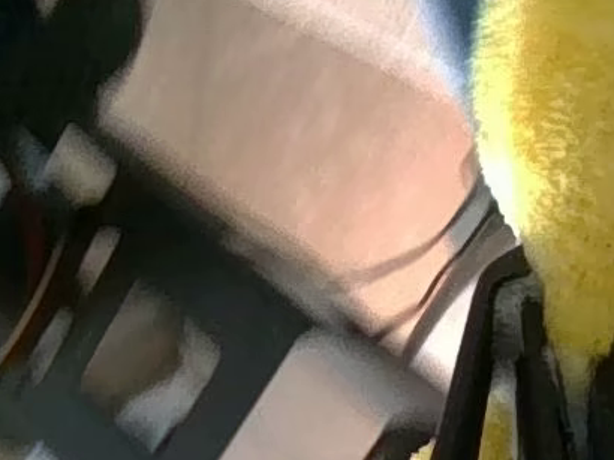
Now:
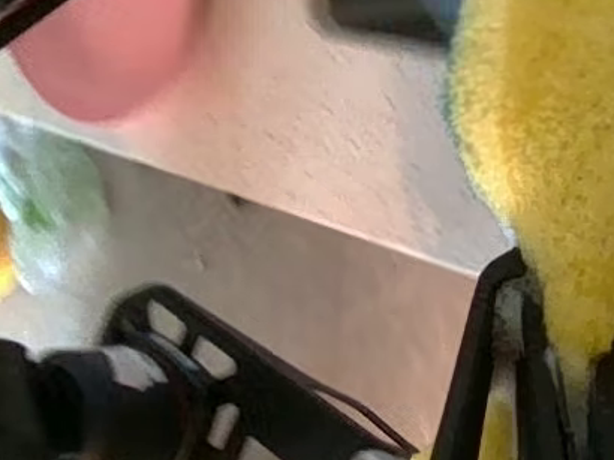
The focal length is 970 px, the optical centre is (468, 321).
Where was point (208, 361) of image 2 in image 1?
[75, 171]
